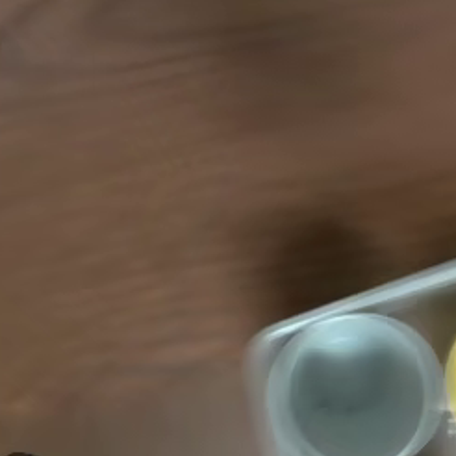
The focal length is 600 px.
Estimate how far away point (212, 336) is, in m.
0.391
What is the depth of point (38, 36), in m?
0.419
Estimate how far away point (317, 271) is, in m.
0.386
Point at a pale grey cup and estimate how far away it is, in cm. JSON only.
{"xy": [356, 367], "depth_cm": 31.0}
